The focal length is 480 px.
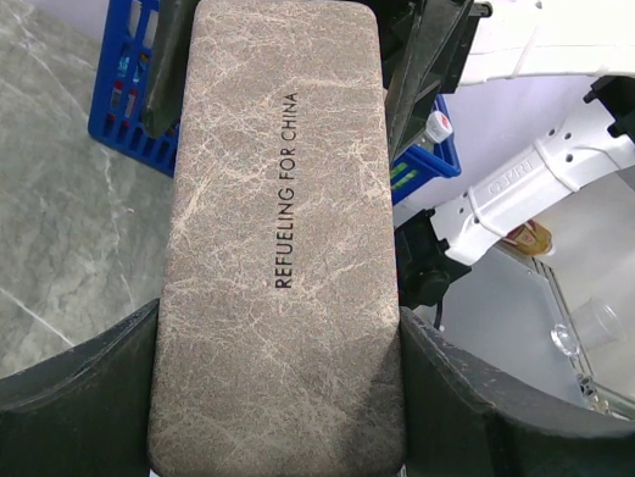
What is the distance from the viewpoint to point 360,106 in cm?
15.6

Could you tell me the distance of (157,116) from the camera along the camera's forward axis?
6.86 inches

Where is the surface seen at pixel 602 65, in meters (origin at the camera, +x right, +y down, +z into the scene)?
(0.208, -0.126, 0.356)

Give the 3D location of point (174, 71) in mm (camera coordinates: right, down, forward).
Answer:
(-53, -62, 178)

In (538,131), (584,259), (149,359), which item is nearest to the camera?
(149,359)

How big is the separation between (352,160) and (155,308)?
0.238ft

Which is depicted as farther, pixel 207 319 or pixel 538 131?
pixel 538 131

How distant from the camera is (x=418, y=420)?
4.21 inches

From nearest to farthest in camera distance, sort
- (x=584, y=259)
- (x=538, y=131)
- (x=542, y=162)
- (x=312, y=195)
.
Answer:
(x=312, y=195) < (x=542, y=162) < (x=538, y=131) < (x=584, y=259)

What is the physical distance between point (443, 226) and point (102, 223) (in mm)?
355

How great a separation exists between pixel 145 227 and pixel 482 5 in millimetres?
367

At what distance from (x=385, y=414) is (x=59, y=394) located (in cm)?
7.5

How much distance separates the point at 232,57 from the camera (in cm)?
16.1

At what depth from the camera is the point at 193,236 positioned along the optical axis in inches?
5.21

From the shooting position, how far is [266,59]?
0.529ft

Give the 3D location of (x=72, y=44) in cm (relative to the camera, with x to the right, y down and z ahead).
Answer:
(-31.2, -24.7, 60.3)

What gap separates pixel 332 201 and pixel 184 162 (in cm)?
4.5

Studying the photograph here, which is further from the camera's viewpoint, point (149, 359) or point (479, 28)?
point (479, 28)

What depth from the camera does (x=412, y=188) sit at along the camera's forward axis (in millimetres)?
543

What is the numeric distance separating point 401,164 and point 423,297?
0.154m

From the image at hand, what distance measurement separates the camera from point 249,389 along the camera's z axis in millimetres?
116

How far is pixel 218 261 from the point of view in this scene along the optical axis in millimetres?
130

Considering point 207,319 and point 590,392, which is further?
point 590,392
